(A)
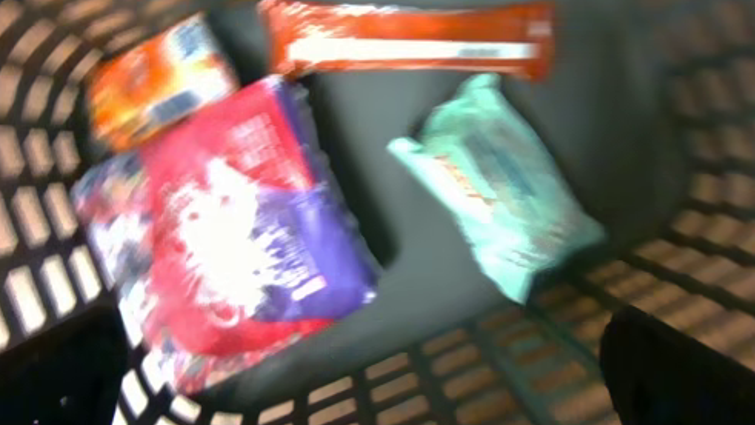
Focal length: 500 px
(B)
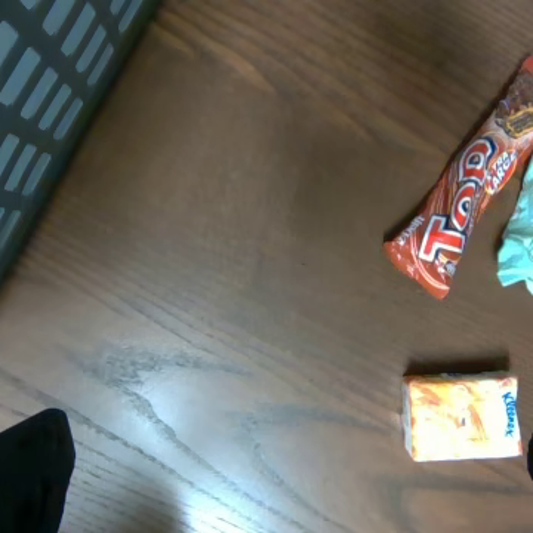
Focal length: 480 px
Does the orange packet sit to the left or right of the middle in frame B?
Right
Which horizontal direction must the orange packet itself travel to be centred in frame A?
Right
